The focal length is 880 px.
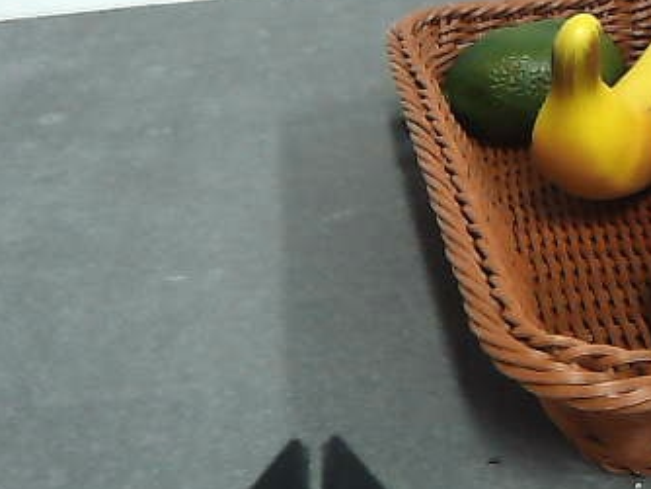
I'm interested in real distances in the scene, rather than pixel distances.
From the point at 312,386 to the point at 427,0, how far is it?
0.435m

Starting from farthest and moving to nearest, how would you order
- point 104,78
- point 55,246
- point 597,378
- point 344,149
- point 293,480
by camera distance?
point 104,78, point 344,149, point 55,246, point 597,378, point 293,480

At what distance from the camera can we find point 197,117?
519mm

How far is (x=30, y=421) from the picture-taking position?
309 millimetres

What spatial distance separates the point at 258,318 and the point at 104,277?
80mm

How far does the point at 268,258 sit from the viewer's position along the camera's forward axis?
15.14 inches

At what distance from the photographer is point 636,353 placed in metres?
0.216

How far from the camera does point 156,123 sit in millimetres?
518

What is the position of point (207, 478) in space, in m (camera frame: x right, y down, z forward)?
(-0.037, 0.074, 0.280)

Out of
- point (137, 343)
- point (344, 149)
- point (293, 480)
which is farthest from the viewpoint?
point (344, 149)

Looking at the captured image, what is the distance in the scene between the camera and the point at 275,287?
0.365 meters

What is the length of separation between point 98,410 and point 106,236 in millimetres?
121

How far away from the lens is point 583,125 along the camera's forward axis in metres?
0.321

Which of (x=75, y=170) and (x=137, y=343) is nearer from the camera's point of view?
(x=137, y=343)

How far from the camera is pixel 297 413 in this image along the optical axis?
0.985 feet

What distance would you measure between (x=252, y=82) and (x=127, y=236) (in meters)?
0.185

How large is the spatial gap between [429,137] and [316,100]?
0.205 metres

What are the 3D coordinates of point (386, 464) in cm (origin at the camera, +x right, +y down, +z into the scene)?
(1.9, 6.9, 27.8)

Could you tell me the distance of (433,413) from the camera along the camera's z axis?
294 millimetres

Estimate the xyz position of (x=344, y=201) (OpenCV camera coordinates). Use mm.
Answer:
(9, -20, 420)

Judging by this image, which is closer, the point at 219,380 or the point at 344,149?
the point at 219,380

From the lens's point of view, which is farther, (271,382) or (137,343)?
(137,343)

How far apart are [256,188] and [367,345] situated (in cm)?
13.9
